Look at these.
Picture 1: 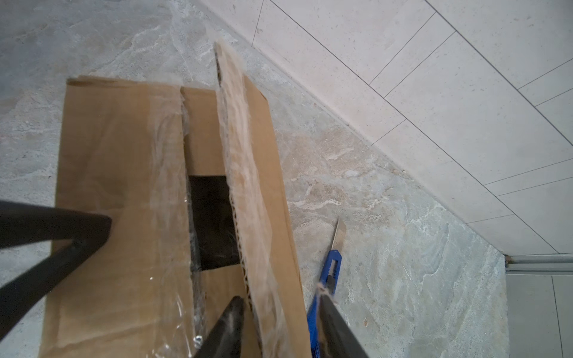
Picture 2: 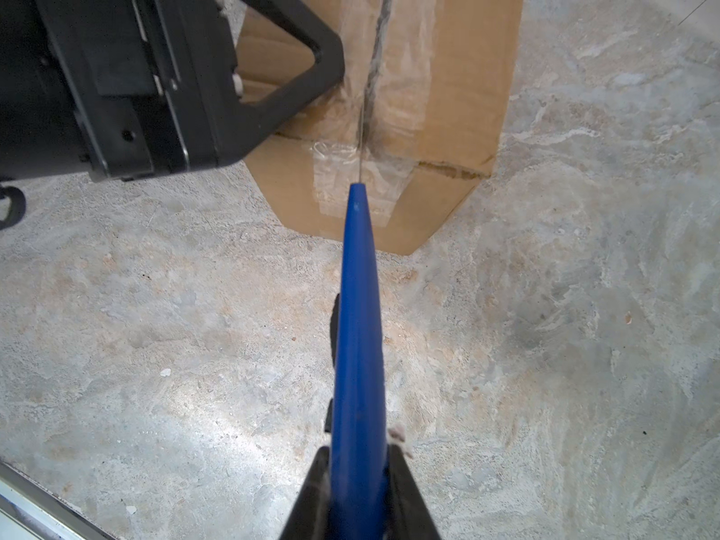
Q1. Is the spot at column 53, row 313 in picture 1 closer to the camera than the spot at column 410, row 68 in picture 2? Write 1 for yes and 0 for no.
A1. 1

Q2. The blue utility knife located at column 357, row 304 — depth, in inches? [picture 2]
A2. 3.1

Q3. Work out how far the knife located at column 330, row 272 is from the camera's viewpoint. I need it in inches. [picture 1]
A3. 12.2

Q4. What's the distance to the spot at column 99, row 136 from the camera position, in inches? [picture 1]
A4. 4.5

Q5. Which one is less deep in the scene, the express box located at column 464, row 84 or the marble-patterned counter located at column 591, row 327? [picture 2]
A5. express box

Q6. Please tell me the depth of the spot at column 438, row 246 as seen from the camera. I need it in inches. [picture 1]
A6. 16.5

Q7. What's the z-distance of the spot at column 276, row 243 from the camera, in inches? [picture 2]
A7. 11.4

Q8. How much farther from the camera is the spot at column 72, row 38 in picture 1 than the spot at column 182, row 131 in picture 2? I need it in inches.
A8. 7.8

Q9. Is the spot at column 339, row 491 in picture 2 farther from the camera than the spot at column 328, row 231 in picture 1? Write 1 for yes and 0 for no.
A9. 0

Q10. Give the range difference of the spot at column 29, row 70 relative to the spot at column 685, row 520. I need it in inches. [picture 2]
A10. -7.4

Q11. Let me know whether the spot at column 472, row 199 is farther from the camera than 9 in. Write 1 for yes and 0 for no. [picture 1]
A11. 1

